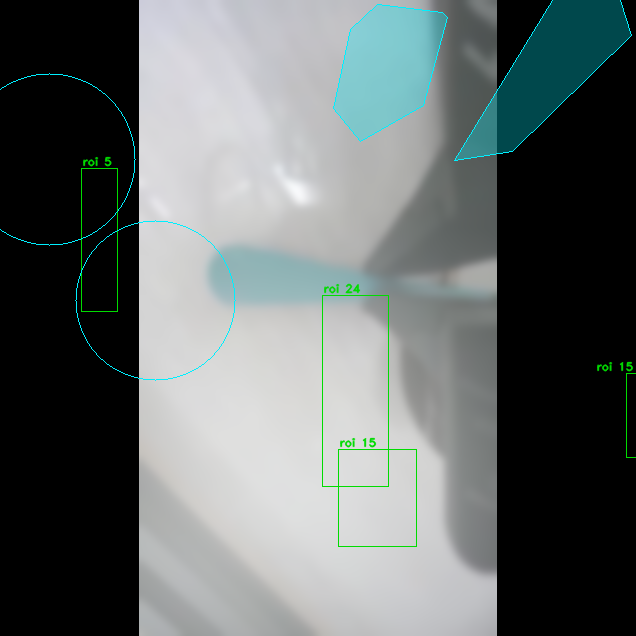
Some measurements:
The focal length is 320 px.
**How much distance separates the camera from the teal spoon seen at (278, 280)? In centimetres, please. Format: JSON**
{"value_cm": 8.9}

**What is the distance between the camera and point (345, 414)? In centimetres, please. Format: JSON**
{"value_cm": 10.5}

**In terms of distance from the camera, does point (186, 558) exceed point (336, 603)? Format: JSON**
{"value": false}

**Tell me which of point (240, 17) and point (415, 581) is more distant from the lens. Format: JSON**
{"value": "point (415, 581)"}

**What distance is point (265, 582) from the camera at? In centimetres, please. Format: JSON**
{"value_cm": 10.2}

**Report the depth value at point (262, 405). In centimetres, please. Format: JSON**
{"value_cm": 9.7}

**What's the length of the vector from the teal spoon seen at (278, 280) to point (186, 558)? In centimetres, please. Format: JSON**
{"value_cm": 8.2}

